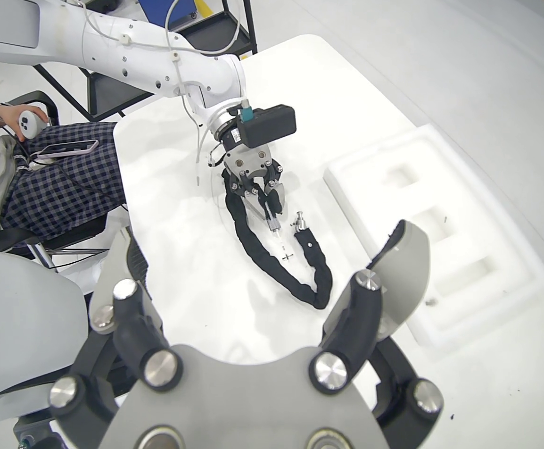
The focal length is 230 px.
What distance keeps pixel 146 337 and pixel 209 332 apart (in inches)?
13.09

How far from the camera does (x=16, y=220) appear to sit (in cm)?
49.9

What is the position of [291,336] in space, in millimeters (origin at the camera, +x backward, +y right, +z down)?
(-351, 27, 171)

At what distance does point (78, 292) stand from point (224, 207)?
0.31 meters

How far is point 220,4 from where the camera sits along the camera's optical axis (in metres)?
1.72

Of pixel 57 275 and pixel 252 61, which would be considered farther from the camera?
pixel 252 61

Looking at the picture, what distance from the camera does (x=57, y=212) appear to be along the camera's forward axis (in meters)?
0.55

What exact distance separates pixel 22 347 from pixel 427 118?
5.341 ft

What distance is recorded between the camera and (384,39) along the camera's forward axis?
1438mm

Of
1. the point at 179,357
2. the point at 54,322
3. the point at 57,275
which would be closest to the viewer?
the point at 179,357

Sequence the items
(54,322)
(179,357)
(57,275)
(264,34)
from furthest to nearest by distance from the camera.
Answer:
(264,34) → (57,275) → (54,322) → (179,357)

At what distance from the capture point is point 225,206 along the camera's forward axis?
0.43 m

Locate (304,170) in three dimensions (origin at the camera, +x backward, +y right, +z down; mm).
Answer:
(-440, 59, -104)

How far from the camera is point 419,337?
317 mm

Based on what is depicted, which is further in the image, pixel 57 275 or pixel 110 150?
pixel 110 150

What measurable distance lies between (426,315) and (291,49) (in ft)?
2.13

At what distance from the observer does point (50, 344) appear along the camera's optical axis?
0.28m

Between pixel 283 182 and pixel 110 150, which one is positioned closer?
pixel 283 182

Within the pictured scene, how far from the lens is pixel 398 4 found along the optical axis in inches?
62.29

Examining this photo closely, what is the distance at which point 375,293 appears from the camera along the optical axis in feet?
0.26

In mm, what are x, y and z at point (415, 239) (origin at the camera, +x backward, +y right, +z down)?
(-90, 55, 6)

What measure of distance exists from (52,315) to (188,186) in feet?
0.99

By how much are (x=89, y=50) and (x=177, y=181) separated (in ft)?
0.83
